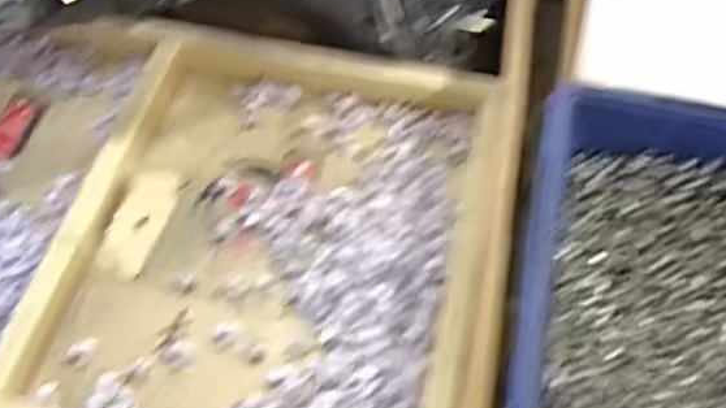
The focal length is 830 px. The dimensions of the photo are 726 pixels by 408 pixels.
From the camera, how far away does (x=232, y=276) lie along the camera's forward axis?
34.5cm

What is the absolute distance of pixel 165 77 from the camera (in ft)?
1.257

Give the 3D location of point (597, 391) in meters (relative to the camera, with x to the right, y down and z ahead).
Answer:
(0.081, 0.064, 0.294)

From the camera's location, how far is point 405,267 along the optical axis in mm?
339

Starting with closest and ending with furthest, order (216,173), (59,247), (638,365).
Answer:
(638,365) < (59,247) < (216,173)

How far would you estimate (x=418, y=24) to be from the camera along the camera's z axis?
14.59 inches

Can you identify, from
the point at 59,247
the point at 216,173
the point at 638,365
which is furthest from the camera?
the point at 216,173

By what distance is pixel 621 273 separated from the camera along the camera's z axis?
315 millimetres

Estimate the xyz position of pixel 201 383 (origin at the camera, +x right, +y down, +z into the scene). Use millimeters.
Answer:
(-62, 68, 326)

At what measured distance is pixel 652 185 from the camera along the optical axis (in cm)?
32.8

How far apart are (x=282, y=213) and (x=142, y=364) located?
0.083 metres

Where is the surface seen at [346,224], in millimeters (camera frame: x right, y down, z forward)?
(-7, 8, 352)

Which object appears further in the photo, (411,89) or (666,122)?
(411,89)

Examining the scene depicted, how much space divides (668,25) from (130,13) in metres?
0.268

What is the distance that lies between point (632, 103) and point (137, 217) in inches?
8.38

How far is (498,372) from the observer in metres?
0.277

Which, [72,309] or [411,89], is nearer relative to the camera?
[72,309]

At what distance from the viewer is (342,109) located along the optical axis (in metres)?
0.388

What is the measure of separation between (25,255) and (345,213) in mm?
133

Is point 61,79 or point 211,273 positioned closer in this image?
point 211,273

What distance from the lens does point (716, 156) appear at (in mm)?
325

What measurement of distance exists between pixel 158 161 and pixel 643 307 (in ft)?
0.702

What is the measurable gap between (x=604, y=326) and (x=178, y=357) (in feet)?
0.533
